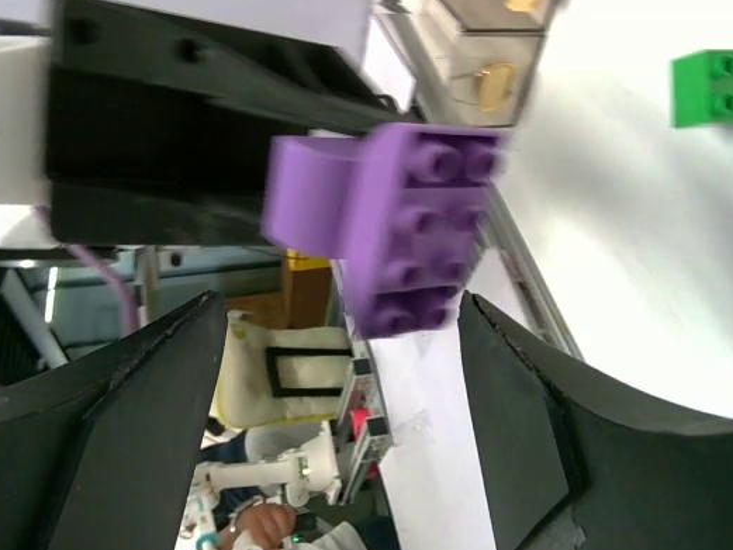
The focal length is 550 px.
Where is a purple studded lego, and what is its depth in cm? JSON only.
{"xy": [391, 201], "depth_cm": 13.7}
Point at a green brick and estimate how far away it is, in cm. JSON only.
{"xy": [718, 85], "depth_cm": 23.7}
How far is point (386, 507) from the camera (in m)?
1.210
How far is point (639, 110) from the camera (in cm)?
31.4
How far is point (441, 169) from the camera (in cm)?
13.7
